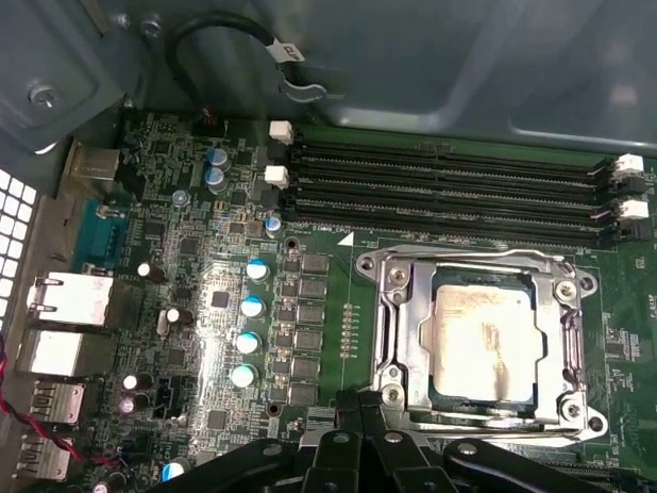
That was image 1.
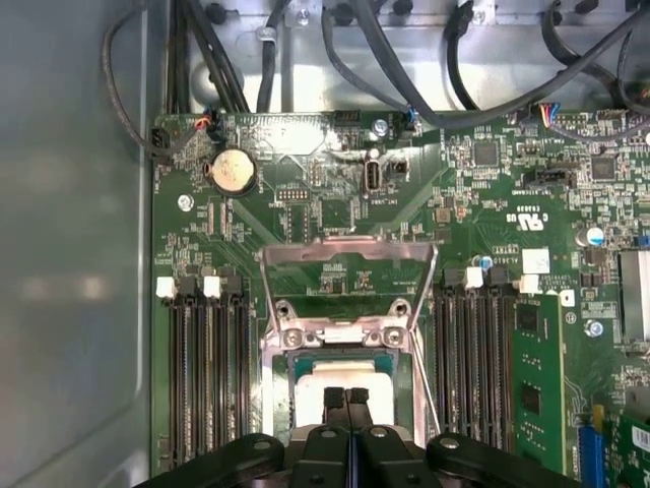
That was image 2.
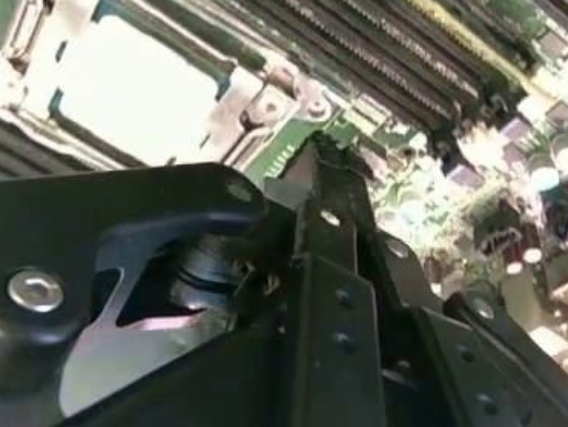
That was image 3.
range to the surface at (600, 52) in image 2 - 180 mm
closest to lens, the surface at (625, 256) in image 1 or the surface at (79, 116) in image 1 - The surface at (79, 116) in image 1
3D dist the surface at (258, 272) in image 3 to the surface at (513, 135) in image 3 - 86 mm
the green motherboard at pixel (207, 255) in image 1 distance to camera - 176 mm
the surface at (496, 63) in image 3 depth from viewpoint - 161 mm
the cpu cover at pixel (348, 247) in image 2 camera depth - 191 mm
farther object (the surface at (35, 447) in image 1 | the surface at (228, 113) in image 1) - The surface at (228, 113) in image 1
